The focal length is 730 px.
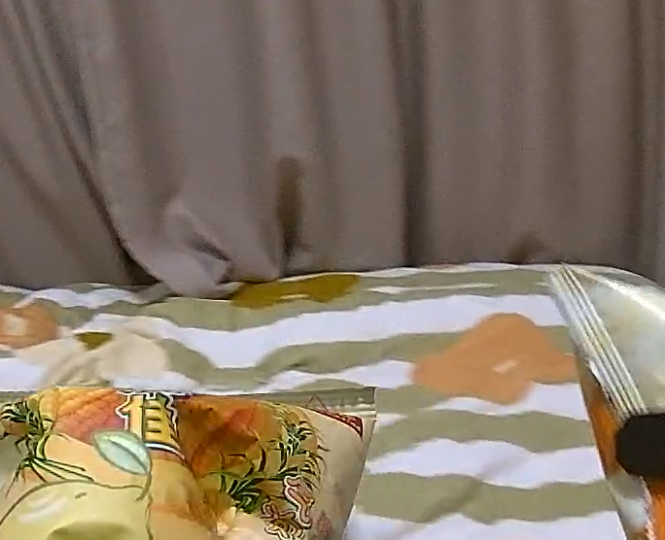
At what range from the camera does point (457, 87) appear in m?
1.393

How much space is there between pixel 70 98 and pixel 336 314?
24.35 inches

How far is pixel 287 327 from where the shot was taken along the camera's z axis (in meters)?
1.173

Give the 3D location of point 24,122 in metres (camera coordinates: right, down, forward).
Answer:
(-0.569, -0.299, 1.287)

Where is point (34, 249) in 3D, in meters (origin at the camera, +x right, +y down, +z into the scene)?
(-0.607, -0.055, 1.412)

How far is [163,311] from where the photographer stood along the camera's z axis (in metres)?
1.203

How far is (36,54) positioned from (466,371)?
3.036 feet

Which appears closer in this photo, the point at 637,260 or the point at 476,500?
the point at 476,500

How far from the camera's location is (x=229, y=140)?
1312mm

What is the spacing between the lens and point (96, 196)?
1367 millimetres

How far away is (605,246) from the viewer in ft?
4.955

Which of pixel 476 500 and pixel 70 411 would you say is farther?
pixel 476 500

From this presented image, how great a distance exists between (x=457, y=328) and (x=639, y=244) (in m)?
0.632

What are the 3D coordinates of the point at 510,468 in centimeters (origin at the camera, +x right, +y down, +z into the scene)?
(23.3, 23.9, 87.9)

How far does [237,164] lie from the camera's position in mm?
1331

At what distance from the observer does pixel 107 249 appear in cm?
141.5

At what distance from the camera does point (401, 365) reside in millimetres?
1090

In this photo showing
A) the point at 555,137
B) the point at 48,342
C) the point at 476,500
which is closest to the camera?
the point at 476,500

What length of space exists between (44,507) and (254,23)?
1.237 metres

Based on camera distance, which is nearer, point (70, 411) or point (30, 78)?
point (70, 411)

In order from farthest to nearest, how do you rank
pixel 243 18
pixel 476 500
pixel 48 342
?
1. pixel 243 18
2. pixel 48 342
3. pixel 476 500

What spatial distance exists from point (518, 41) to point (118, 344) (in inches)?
36.90

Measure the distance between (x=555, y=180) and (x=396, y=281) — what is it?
1.367ft
